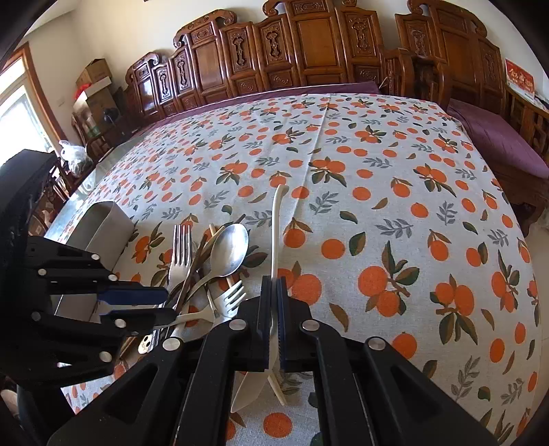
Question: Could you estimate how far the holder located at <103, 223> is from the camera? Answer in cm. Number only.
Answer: 21.9

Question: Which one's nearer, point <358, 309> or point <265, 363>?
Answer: point <265, 363>

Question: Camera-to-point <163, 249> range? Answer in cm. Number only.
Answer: 23.2

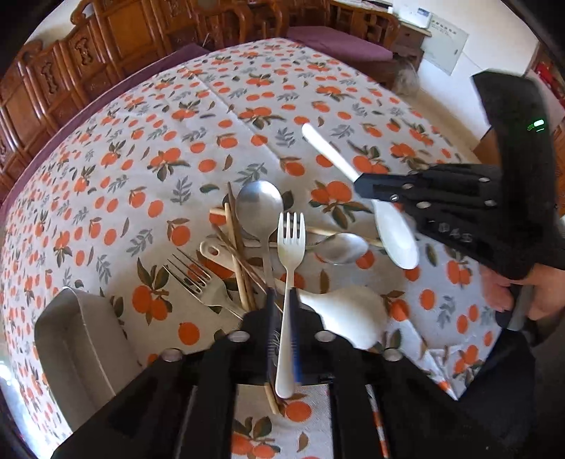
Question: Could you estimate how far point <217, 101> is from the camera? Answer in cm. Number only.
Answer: 28.1

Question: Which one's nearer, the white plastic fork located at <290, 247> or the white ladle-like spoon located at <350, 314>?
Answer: white ladle-like spoon

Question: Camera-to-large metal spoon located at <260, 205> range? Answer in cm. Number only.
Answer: 19.7

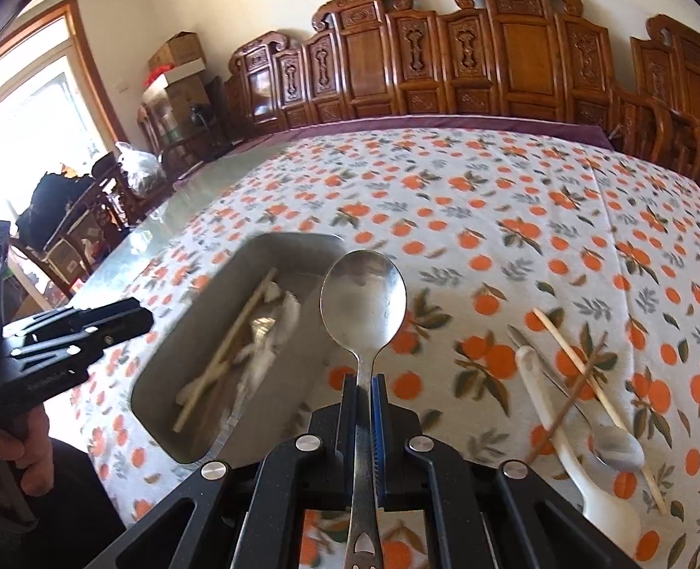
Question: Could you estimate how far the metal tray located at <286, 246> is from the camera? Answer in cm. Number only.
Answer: 29.2

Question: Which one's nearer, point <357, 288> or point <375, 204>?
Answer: point <357, 288>

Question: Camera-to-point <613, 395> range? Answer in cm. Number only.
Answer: 13.7

